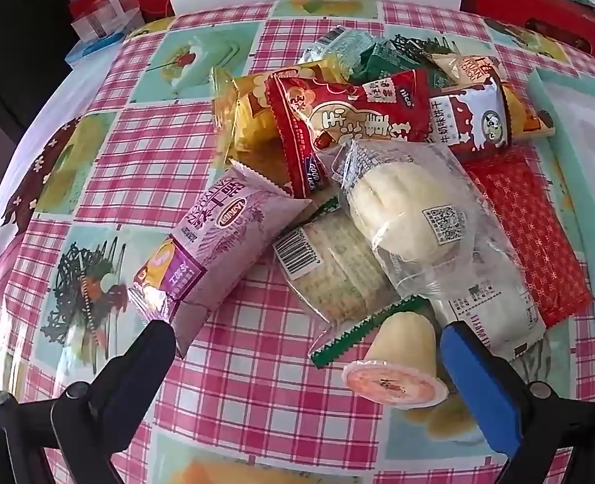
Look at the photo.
line length the surface at (x=477, y=151) to the surface at (x=154, y=122) (cm) = 25.9
more distant: the surface at (x=117, y=388) or the surface at (x=352, y=213) = surface at (x=352, y=213)
the surface at (x=477, y=151) depth (cm) = 16.8
